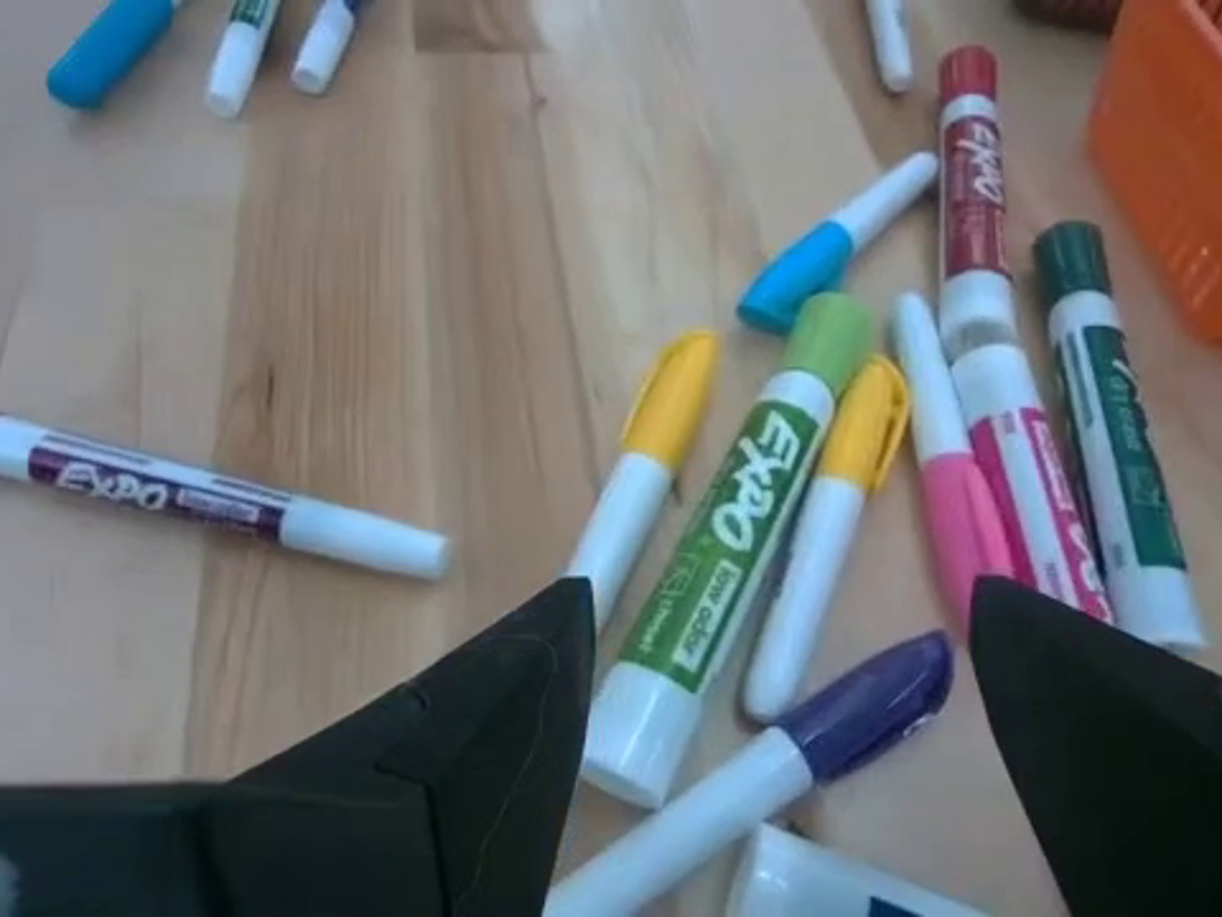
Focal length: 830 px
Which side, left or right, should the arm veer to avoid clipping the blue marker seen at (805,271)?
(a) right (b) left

b

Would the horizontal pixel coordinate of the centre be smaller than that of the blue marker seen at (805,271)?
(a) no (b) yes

b

